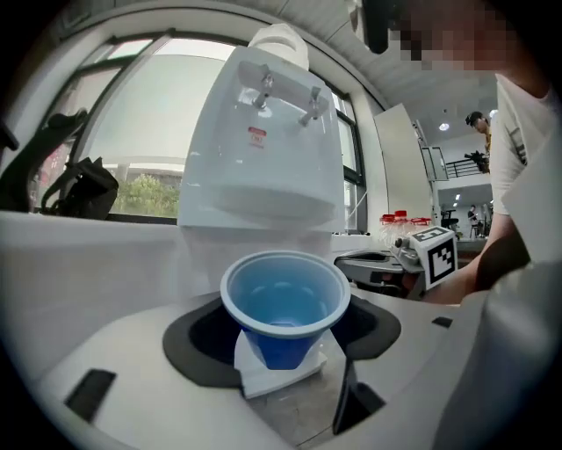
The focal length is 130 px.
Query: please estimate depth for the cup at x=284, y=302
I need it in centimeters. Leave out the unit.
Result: 10.5
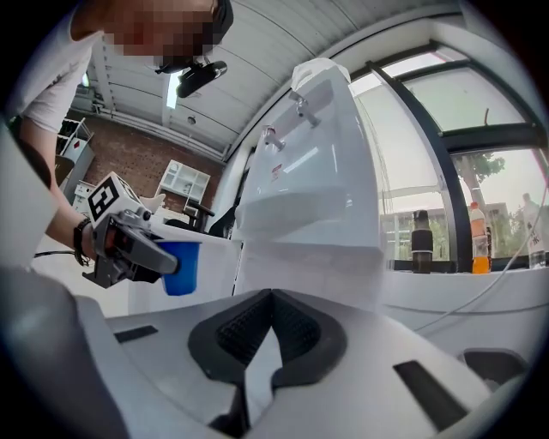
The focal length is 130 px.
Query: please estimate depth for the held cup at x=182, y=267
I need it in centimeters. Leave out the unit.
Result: 13.9
